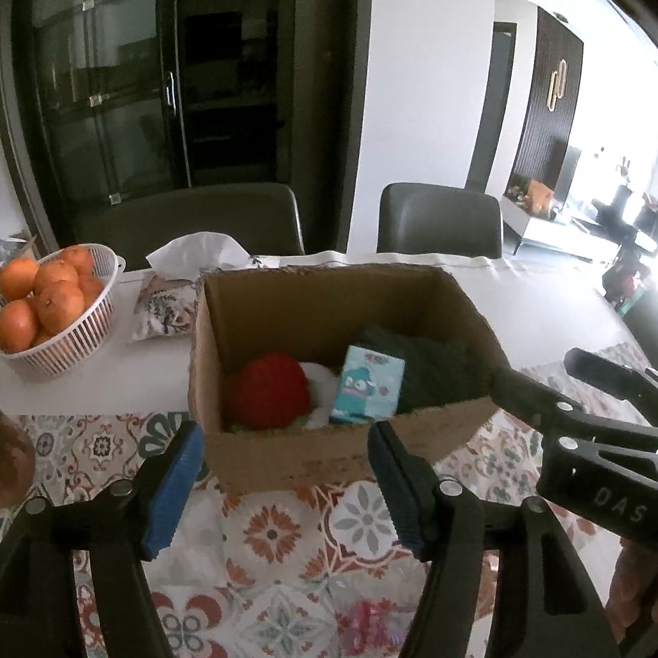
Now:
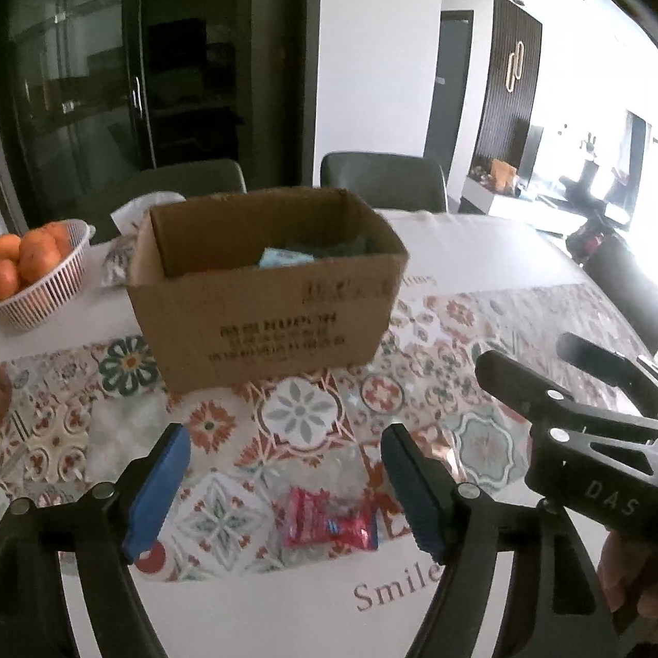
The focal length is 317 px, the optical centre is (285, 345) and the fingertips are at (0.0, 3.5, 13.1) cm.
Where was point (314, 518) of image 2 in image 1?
[379, 631]
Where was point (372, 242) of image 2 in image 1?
[471, 347]
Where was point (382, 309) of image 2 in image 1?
[472, 431]
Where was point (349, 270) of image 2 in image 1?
[458, 417]
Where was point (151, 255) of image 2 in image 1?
[209, 349]
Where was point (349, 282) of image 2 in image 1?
[454, 424]
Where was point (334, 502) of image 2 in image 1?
[395, 611]
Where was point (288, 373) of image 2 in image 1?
[357, 477]
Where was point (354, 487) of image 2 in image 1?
[414, 595]
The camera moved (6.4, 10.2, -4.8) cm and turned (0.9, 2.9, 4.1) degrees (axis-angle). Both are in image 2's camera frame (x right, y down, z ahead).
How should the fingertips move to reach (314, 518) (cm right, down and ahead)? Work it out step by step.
Same point in image 1: (379, 631)
Lens distortion: too large to triangulate
Estimated depth ≈ 22.6 cm
Right of the camera ≈ 2.3 cm
Down from the camera ≈ 13.8 cm
Offset = (right, down, depth) − fingertips = (2.3, 13.8, 22.6) − (0.0, 3.5, 13.1) = (2.3, 10.3, 9.5) cm
Is that point where the fingertips would close? no
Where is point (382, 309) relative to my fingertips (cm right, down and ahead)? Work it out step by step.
Same point in image 1: (472, 431)
Lens distortion: too large to triangulate
Estimated depth ≈ 28.7 cm
Right of the camera ≈ 9.1 cm
Down from the camera ≈ -3.4 cm
Offset = (right, down, depth) − fingertips = (9.1, -3.4, 28.7) − (0.0, 3.5, 13.1) = (9.1, -6.9, 15.6) cm
Is that point where the fingertips would close? no
